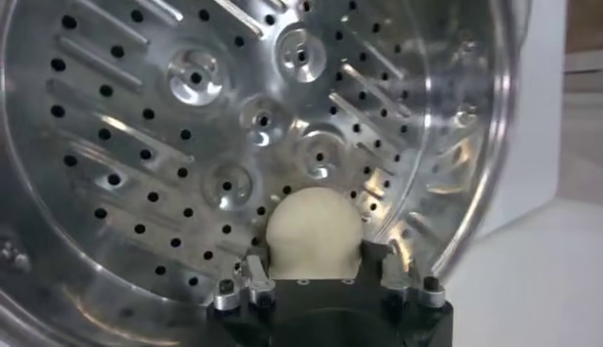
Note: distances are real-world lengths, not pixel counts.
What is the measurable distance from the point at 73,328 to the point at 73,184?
80mm

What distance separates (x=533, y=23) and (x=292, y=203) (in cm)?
51.4

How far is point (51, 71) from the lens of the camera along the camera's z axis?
0.547ft

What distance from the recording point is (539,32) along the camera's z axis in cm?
48.9

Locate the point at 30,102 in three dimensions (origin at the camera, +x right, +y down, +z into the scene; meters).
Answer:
(-0.148, -0.042, 0.166)

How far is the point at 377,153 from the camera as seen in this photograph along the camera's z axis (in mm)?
256

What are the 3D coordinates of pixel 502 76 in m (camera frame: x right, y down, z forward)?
(0.127, -0.065, 0.196)

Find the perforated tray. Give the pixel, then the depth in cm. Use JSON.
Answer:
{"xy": [189, 123], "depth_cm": 19.9}

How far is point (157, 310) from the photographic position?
213 mm

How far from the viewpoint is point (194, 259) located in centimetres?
22.1

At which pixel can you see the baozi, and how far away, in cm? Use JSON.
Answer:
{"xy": [313, 228], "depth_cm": 22.9}

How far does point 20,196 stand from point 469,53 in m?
0.290

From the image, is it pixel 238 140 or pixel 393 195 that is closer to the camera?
pixel 238 140

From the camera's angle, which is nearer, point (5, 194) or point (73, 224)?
point (5, 194)

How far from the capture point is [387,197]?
0.877 feet

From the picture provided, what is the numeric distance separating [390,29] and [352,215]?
0.143 metres

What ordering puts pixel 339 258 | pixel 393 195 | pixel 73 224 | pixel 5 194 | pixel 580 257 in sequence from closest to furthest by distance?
pixel 5 194, pixel 73 224, pixel 339 258, pixel 393 195, pixel 580 257

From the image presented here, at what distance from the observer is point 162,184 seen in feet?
0.662

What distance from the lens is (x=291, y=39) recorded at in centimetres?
20.9
